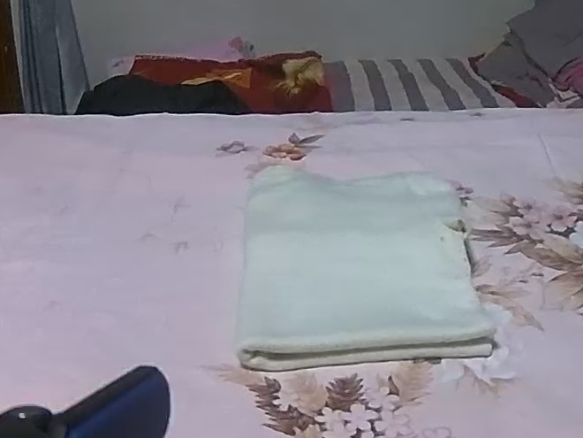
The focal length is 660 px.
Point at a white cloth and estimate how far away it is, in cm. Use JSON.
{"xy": [356, 270], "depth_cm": 46.6}
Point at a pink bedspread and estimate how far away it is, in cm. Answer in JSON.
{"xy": [32, 257], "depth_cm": 55.7}
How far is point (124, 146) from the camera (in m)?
0.783
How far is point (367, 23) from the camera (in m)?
2.252
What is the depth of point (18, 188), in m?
0.678
